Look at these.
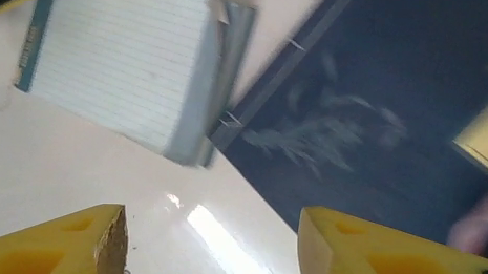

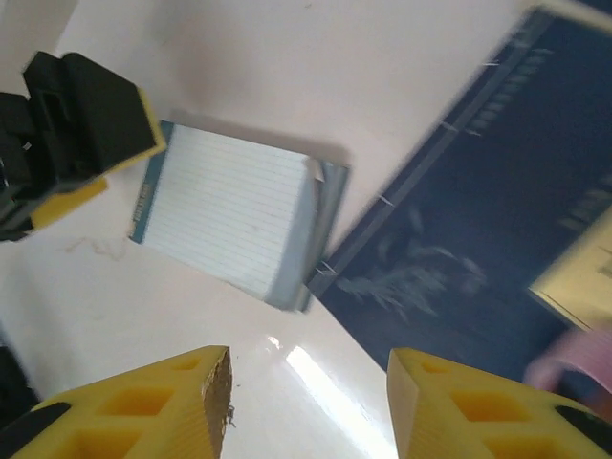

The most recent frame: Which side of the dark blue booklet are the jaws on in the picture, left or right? left
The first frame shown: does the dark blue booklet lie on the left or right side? right
